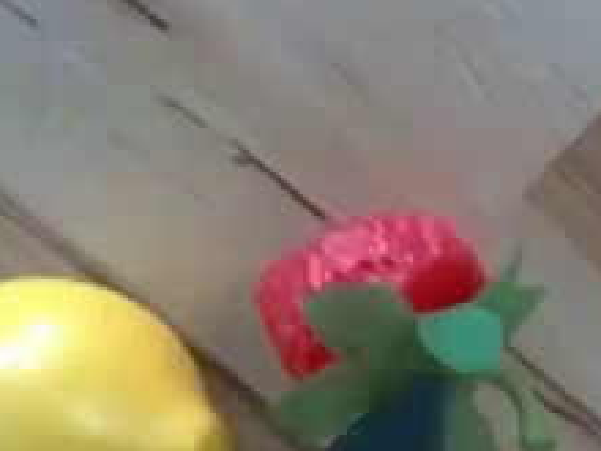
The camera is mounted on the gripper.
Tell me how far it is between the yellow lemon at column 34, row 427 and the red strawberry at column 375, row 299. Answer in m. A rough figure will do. Best guess: 0.05 m.
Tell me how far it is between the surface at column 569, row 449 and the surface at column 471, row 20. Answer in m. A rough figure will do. Best guess: 0.07 m.
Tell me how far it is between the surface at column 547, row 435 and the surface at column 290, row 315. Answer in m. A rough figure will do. Best guess: 0.05 m.
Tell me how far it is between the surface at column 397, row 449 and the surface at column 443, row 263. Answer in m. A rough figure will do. Best guess: 0.05 m.
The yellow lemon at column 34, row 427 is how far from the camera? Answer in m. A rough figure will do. About 0.13 m.
